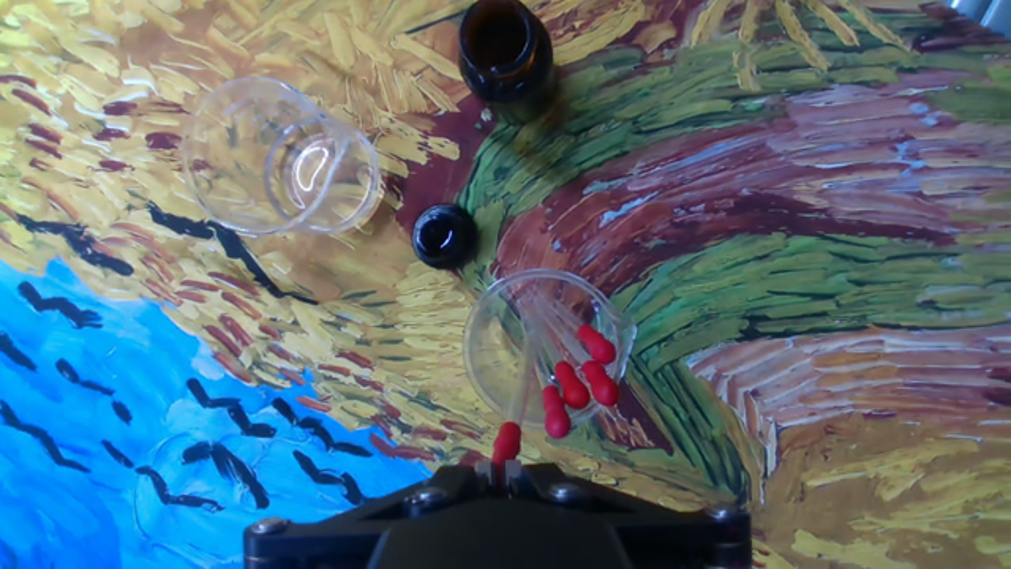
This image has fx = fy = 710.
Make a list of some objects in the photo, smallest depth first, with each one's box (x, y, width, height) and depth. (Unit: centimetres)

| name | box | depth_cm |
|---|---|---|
| brown glass bottle | [460, 0, 98, 122] | 39.1 |
| black bottle cap | [412, 204, 65, 66] | 47.0 |
| clear plastic cup | [463, 269, 174, 161] | 48.2 |
| clear plastic cup | [182, 77, 199, 157] | 49.7 |

